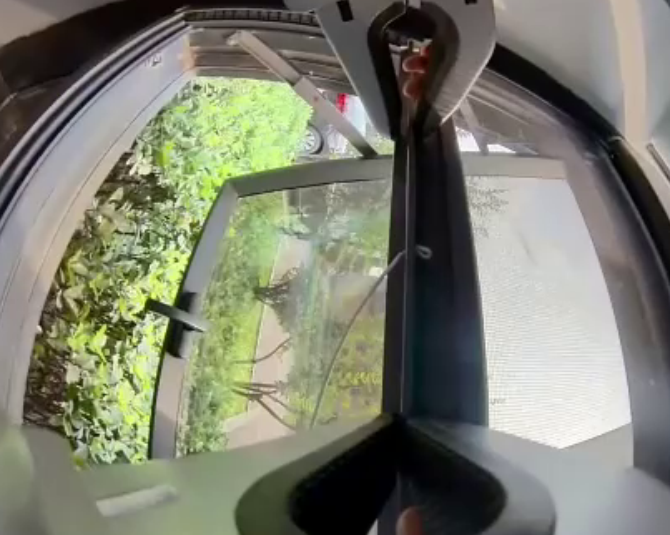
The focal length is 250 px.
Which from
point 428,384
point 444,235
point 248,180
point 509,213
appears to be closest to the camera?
point 428,384

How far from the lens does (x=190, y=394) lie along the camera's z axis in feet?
1.378

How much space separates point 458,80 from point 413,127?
4.4cm

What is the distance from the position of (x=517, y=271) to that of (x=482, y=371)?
32.4 centimetres

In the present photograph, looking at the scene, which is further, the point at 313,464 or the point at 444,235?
the point at 444,235

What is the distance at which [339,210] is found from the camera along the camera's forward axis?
1.578 ft

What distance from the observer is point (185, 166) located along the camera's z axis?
0.625m

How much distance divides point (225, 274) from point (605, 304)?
698 mm

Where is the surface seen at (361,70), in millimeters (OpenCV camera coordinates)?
(10, -120, 135)

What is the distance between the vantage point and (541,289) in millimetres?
302

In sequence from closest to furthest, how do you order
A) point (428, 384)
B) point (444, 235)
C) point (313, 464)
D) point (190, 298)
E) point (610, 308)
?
point (313, 464)
point (428, 384)
point (444, 235)
point (610, 308)
point (190, 298)

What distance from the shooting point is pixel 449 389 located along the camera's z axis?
0.096 m

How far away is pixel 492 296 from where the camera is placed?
1.068 ft

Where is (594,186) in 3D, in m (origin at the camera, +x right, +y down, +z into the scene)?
(0.467, -0.170, 0.307)

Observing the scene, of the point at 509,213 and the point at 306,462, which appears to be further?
the point at 509,213

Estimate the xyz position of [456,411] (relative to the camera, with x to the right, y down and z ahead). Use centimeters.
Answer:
(5.1, 6.4, 9.1)

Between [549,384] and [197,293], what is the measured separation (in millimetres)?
623

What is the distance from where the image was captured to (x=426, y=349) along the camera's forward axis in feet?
0.347

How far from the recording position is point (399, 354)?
0.357ft

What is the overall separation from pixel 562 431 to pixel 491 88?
20.35 inches

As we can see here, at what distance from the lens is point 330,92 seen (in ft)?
1.310

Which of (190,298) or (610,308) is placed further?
(190,298)

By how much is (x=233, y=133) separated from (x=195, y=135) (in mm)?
169
